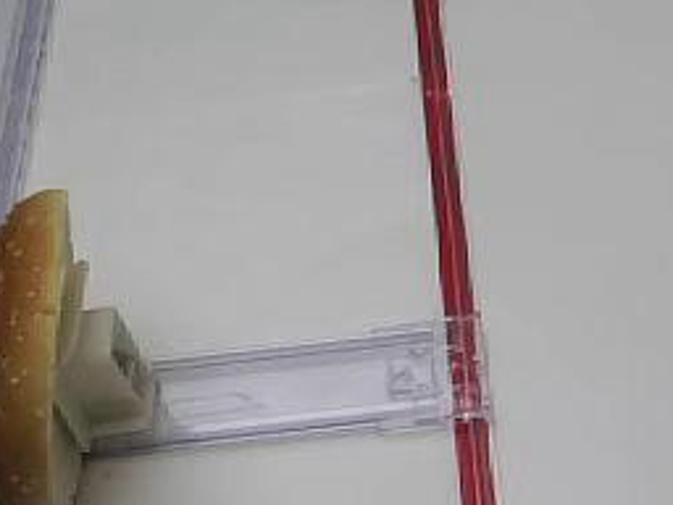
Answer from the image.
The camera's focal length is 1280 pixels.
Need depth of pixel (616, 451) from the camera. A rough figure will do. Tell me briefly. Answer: The depth of pixel (616, 451) is 385mm.
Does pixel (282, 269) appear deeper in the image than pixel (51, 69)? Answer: No
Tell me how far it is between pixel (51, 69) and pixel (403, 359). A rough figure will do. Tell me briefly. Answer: A string stretched from pixel (51, 69) to pixel (403, 359) would measure 210mm.
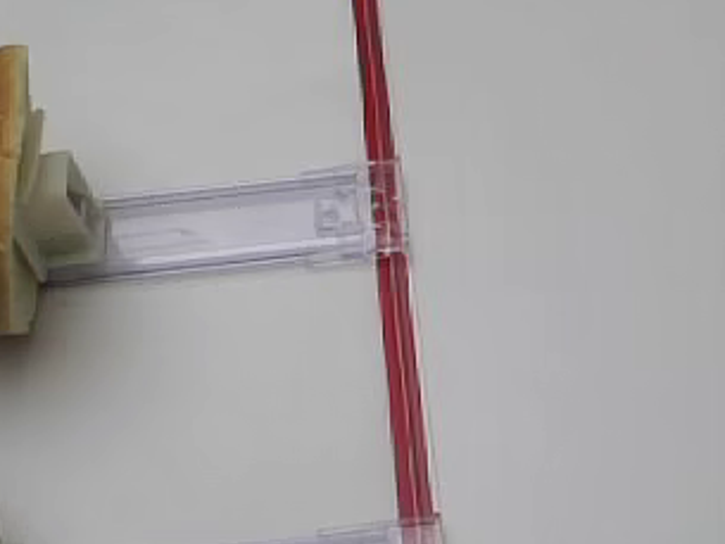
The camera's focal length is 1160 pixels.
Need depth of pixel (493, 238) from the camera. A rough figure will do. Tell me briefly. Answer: The depth of pixel (493, 238) is 405mm.
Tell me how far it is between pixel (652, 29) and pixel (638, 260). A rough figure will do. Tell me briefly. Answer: A string stretched from pixel (652, 29) to pixel (638, 260) would measure 108mm.
